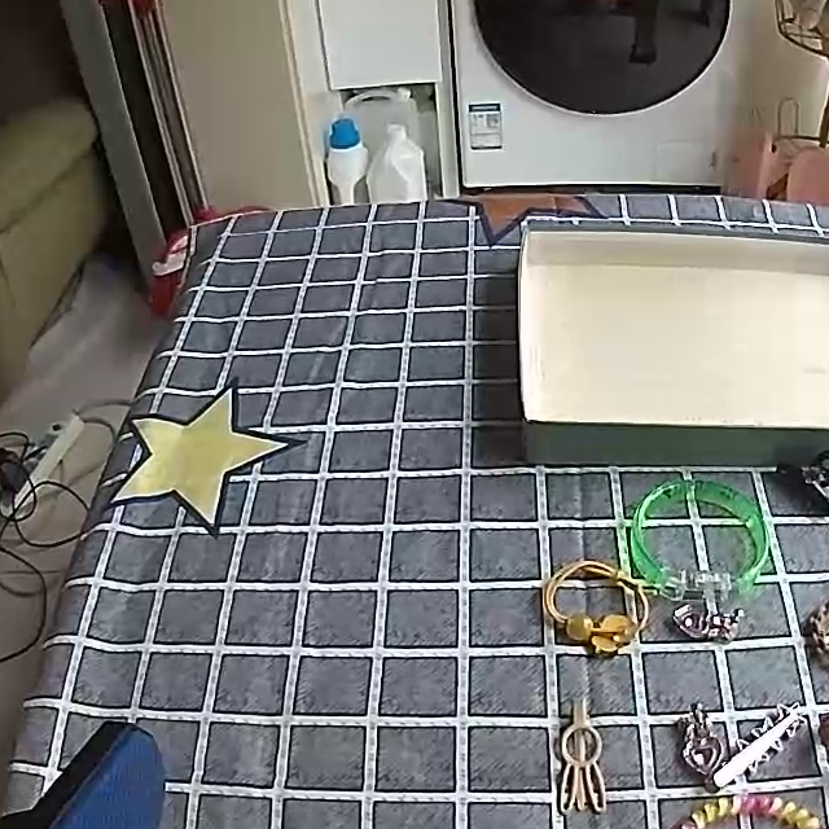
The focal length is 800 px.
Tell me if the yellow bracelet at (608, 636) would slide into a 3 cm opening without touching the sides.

no

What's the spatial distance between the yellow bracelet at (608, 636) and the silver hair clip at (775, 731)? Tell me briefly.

Straight line: 9.5 cm.

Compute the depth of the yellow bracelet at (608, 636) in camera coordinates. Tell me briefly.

About 38.8 cm.

